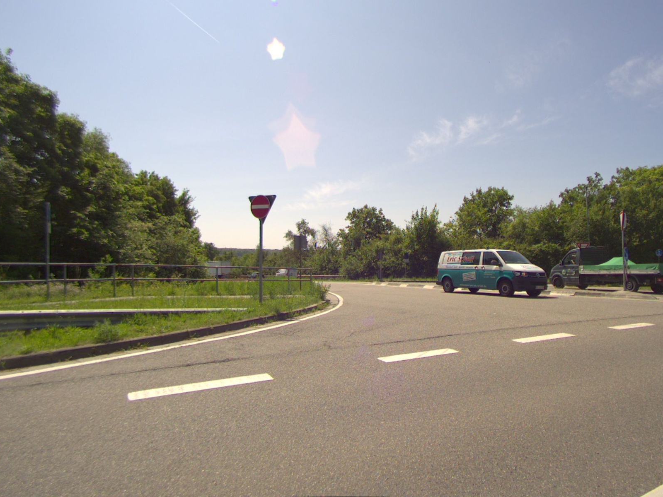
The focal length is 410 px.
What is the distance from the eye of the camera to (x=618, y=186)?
122 feet

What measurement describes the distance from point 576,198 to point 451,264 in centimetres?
3251

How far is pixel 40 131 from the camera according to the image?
74.6 feet

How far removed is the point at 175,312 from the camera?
326 inches

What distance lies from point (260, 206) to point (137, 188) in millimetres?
26551

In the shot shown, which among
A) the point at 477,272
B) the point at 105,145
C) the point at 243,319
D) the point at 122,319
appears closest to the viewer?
the point at 122,319

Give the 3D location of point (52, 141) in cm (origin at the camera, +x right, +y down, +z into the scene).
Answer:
(-1553, -571, 2351)

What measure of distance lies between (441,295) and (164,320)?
32.9 ft

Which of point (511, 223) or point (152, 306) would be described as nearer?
point (152, 306)

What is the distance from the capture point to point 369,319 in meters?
8.94

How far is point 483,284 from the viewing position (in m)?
17.0

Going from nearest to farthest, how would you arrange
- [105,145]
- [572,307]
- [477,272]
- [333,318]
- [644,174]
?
[333,318] → [572,307] → [477,272] → [105,145] → [644,174]

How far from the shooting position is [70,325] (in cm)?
680

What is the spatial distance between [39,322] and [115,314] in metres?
1.15

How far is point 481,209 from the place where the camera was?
45.7 metres

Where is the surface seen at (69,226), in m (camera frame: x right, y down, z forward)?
(-13.60, -1.10, 21.86)

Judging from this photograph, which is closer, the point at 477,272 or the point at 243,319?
the point at 243,319

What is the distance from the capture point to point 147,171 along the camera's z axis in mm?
43143

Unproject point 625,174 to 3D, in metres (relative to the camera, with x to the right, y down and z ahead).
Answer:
(31.04, -7.54, 41.74)

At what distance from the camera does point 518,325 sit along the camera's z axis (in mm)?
8053

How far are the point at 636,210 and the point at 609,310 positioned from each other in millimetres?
31623

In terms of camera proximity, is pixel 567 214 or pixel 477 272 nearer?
pixel 477 272

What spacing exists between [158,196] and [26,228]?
18.6 meters
